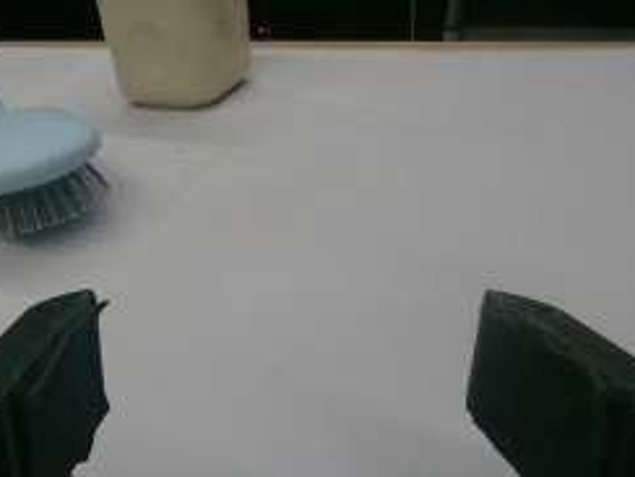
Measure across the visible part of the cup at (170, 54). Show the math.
Actual span ~ 9.6 cm
Edge pixels: (110, 54), (251, 54)
Span in the image = 251 - 110 = 141 px
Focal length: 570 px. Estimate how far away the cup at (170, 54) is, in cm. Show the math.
Distance = focal length * actual span / span in the image = 570 * 9.6 / 141 = 38.8 cm
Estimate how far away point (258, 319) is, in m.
0.205
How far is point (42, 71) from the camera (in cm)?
50.6
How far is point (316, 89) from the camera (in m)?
0.387
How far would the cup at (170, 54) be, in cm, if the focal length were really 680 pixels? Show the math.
Distance = focal length * actual span / span in the image = 680 * 9.6 / 141 = 46.3 cm
